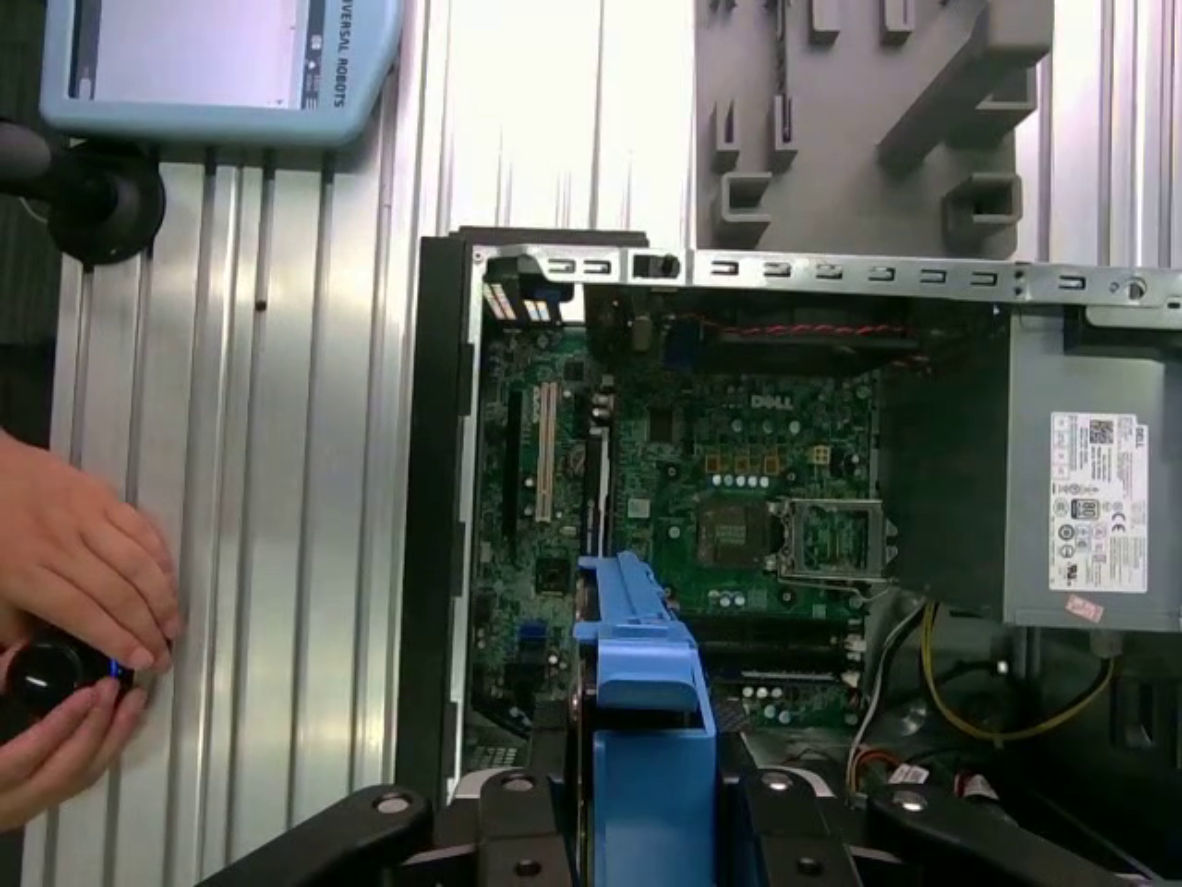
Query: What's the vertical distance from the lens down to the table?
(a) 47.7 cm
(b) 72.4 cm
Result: (a)
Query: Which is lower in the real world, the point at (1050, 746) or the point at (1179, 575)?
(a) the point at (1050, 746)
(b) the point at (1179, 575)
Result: (a)
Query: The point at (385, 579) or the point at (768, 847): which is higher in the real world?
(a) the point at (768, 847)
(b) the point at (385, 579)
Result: (a)
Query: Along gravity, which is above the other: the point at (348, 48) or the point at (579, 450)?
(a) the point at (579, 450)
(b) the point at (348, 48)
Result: (b)
